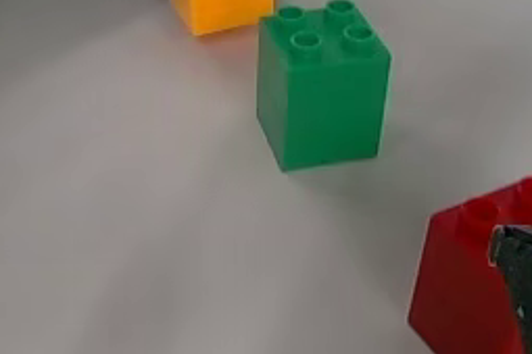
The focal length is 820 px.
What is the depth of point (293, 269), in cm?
22.3
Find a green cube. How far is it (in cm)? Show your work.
Position in the image: (324, 65)
Edge pixels: (323, 9), (323, 163)
Size in the image = 163 - 9 = 154 px
Real size ~ 4.7 cm
Depth = focal length * real size / size in the image = 820 * 4.7 / 154 = 25.0 cm
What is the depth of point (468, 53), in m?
0.297
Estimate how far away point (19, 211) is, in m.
0.246
